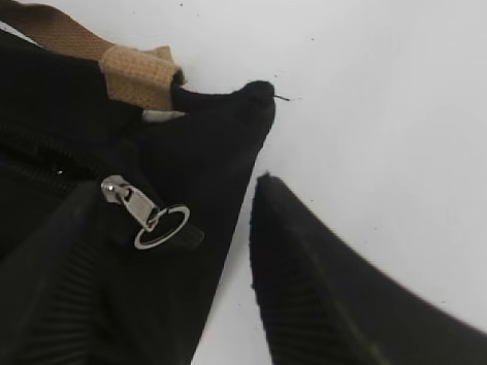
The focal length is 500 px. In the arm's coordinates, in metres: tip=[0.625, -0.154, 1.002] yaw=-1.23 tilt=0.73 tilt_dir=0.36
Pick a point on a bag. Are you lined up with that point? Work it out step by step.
Bag: pixel (23, 217)
Going straight down, the gripper lands at: (180, 243)
Offset right in the picture ≈ -0.049 m
Offset up in the picture ≈ 0.006 m
Picture right, in the arm's axes = (cos(yaw), sin(yaw)) = (cos(-1.23), sin(-1.23)) = (0.334, -0.942)
Picture up, in the arm's axes = (-sin(yaw), cos(yaw)) = (0.942, 0.334)
Move = offset right × picture right + offset up × picture up = -0.049 × (0.334, -0.942) + 0.006 × (0.942, 0.334) = (-0.011, 0.048) m
Target = tip + move = (0.625, -0.154) + (-0.011, 0.048) = (0.614, -0.106) m
Length of the move = √((-0.011)² + 0.048²) = 0.049 m
Lined up (within 0.02 m)? 0.049 ≥ 0.02, so no
